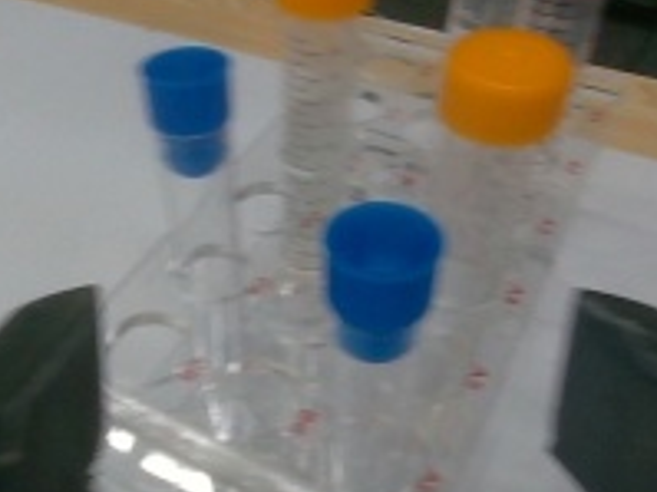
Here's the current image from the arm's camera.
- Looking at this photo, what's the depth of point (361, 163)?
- 18.5 centimetres.
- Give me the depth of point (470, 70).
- Depth: 12.1 centimetres.
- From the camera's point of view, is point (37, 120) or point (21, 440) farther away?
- Looks like point (37, 120).
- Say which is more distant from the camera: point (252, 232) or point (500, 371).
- I think point (252, 232).
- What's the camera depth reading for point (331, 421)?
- I'd estimate 13.0 centimetres.
